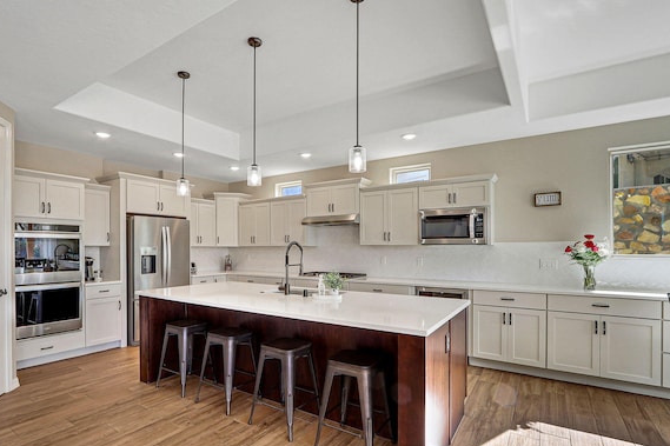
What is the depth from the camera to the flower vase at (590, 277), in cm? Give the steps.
Edges: (589, 265), (590, 290)
True size across the view ~ 24.3 cm
Size in pixels = sqrt((590 - 589)**2 + (290 - 265)**2) = 25 px
Focal length ~ 350 px
Distance = focal length * true size / size in pixels = 350 * 24.3 / 25 = 340.2 cm
